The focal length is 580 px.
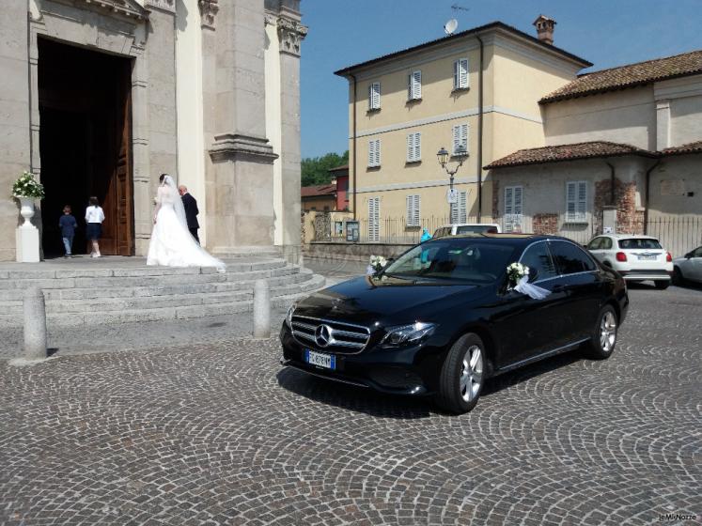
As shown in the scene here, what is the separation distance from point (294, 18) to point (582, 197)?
48.8ft

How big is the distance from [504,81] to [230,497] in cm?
2817

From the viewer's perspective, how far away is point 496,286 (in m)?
5.52

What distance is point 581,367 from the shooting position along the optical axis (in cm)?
668

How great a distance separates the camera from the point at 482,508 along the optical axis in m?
3.31

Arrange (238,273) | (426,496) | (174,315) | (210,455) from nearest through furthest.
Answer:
(426,496) < (210,455) < (174,315) < (238,273)

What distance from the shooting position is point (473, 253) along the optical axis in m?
6.20

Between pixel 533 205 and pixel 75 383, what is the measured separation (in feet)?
81.6

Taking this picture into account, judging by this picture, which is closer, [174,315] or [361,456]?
[361,456]

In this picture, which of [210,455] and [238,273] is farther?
[238,273]

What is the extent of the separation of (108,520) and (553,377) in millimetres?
4656

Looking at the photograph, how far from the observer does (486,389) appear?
226 inches

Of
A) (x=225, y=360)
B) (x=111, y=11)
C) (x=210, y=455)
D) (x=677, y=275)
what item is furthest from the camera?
(x=677, y=275)

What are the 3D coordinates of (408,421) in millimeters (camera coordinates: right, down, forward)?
(471, 1300, 4785)

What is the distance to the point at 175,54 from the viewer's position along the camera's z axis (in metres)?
16.2

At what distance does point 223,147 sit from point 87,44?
4.08m

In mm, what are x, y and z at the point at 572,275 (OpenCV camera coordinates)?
(2537, 145, 6668)

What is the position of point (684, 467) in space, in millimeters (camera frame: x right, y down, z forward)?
(2215, 1357, 3869)

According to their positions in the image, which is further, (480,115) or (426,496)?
(480,115)

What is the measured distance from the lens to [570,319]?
6414 mm

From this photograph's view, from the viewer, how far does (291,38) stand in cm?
1916

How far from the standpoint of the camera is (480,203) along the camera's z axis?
1158 inches

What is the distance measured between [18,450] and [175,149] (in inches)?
507
